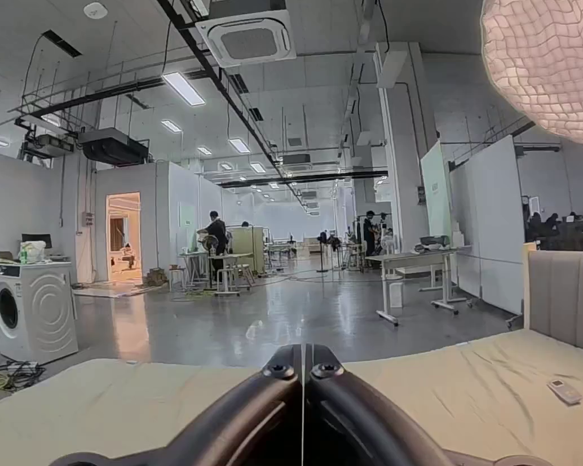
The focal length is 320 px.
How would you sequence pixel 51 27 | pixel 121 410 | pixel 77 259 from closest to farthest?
pixel 121 410, pixel 51 27, pixel 77 259

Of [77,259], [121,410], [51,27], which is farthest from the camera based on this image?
[77,259]

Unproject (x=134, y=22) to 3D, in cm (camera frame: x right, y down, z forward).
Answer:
(-305.8, -393.7, 477.4)

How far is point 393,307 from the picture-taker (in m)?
3.886

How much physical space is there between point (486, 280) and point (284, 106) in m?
7.122

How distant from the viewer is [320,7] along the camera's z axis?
4976mm

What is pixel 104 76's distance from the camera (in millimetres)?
6093

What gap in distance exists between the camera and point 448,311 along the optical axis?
3374 millimetres

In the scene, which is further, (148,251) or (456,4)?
(148,251)

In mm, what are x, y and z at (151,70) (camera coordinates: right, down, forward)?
(-3154, -3541, 6091)

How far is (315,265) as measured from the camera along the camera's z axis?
7.708 metres

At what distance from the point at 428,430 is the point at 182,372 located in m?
0.911

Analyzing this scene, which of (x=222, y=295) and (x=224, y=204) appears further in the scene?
(x=224, y=204)

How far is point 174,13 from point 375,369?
13.102 feet

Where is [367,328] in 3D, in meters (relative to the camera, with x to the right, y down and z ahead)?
(0.786, 1.008, 3.202)

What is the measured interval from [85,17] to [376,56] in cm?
610.4

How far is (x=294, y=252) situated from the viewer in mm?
7755

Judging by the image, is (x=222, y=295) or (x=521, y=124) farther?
(x=521, y=124)

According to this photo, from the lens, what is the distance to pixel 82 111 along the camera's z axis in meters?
6.513

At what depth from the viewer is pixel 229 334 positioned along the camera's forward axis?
338.9 cm

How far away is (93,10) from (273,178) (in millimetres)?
6034

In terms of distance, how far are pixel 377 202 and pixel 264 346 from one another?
5.742 metres

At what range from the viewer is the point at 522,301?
2479 mm
